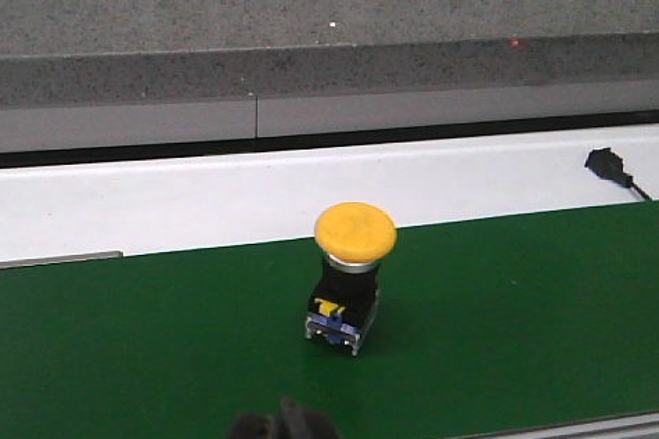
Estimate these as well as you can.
1. the yellow button how wide
I need it in metres.
0.036 m
2. What is the distance between the camera and the yellow button (metres)?
0.306 m
